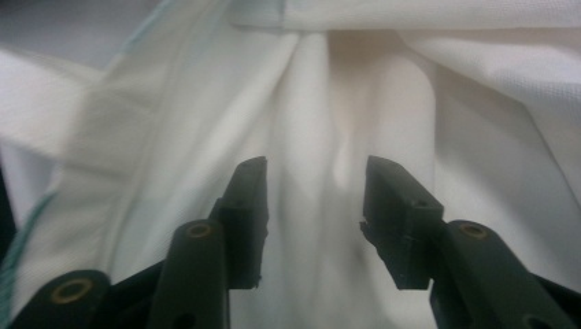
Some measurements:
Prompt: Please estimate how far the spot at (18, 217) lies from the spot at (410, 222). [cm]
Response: 17.4 centimetres

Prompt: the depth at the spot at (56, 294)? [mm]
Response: 53 millimetres

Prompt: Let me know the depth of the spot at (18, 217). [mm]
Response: 142 millimetres

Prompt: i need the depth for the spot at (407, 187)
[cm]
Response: 8.3 centimetres

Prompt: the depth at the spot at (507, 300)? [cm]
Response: 5.2 centimetres

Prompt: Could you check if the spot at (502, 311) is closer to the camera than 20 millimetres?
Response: nope

